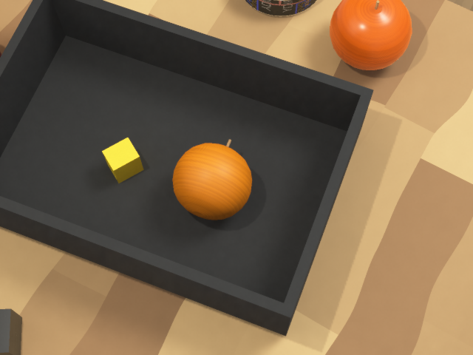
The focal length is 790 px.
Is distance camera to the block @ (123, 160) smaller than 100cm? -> Yes.
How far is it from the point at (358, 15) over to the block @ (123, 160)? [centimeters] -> 23.8cm.
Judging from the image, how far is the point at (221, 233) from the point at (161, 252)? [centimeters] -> 5.3cm.
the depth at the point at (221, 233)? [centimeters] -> 67.8cm.
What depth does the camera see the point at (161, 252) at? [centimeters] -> 67.3cm.
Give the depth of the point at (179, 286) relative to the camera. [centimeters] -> 62.9cm.
